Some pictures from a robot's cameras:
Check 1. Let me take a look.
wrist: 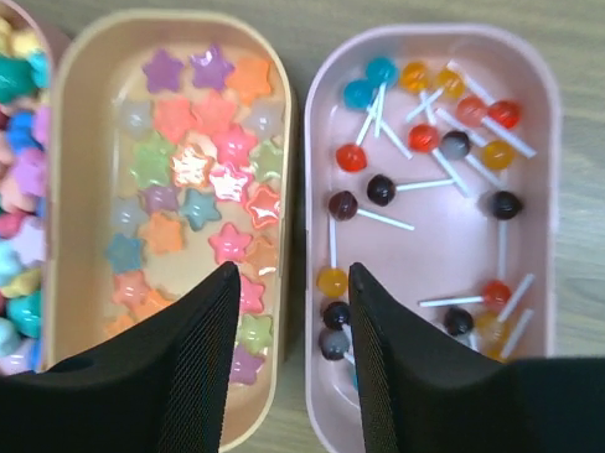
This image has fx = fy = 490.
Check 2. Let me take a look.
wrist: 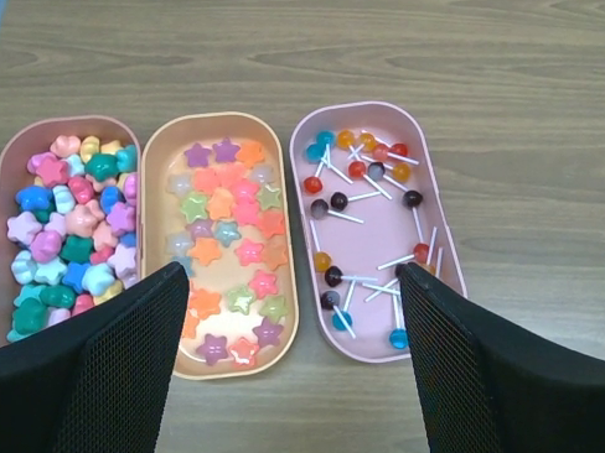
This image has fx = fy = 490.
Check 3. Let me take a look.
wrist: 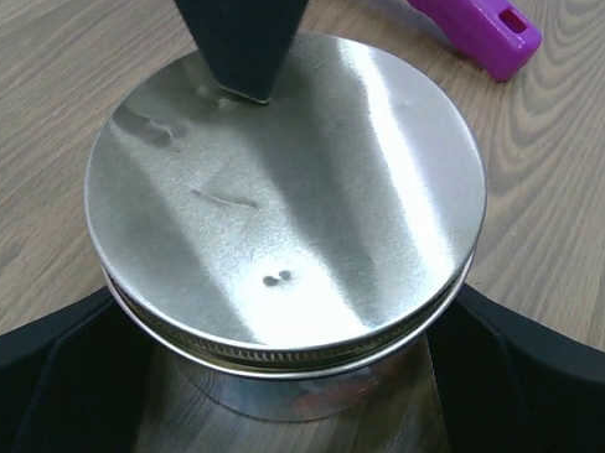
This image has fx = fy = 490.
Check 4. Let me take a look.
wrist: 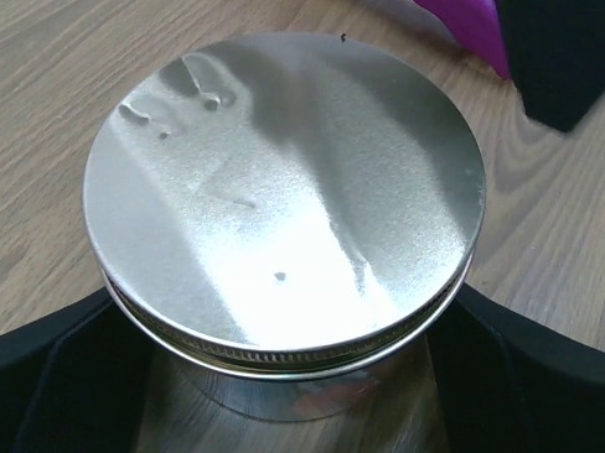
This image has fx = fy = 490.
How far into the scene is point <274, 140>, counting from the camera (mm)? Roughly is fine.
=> 101 mm
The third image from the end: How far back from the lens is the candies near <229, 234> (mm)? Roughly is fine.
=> 372 mm
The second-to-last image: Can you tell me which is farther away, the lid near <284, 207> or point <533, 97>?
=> Point <533, 97>
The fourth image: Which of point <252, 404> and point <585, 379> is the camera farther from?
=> Point <252, 404>
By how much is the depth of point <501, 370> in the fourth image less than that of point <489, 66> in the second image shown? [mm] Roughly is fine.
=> 346 mm
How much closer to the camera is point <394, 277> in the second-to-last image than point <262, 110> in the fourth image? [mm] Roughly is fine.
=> 20 mm
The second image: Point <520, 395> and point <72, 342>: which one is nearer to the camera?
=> Point <520, 395>
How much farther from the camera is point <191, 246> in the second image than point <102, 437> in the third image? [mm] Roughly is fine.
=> 263 mm
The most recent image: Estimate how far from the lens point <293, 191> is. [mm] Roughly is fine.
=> 94 mm
